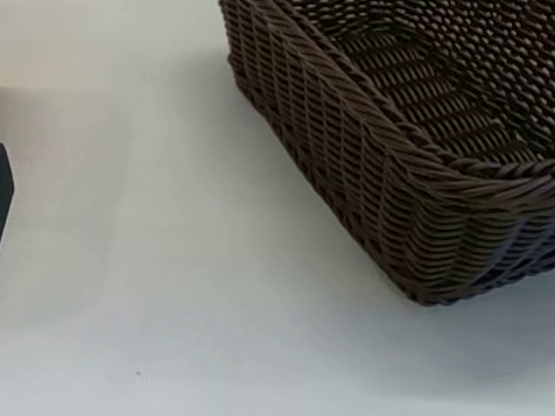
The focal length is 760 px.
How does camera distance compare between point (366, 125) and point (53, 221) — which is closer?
point (366, 125)

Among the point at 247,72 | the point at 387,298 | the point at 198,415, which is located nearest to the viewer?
the point at 198,415

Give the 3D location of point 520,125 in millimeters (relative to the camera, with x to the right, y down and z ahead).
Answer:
(155, -53, 492)

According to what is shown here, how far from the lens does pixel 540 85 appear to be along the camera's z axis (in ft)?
1.58

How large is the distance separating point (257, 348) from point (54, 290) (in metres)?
0.10

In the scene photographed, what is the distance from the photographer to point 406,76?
1.751 feet

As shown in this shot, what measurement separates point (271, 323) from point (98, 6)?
36.1cm

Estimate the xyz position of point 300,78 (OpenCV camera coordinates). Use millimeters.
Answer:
(11, -67, 390)

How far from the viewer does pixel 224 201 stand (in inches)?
16.74

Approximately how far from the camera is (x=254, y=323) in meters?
0.36

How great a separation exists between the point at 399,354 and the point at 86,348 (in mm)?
142

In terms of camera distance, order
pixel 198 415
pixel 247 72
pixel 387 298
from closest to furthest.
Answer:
pixel 198 415 < pixel 387 298 < pixel 247 72

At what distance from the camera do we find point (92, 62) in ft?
1.75

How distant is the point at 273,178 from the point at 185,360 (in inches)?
5.63

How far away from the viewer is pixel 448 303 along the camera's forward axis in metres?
0.38

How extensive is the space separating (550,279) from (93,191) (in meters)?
0.25

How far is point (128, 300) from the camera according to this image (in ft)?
1.19

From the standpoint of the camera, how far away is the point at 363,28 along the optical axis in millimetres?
579

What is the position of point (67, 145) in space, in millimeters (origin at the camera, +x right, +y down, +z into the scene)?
(-130, -39, 454)

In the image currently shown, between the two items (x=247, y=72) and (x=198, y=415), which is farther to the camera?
(x=247, y=72)

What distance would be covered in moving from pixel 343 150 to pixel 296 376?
11.2 cm

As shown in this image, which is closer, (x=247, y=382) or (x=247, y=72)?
(x=247, y=382)

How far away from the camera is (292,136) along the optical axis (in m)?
0.44
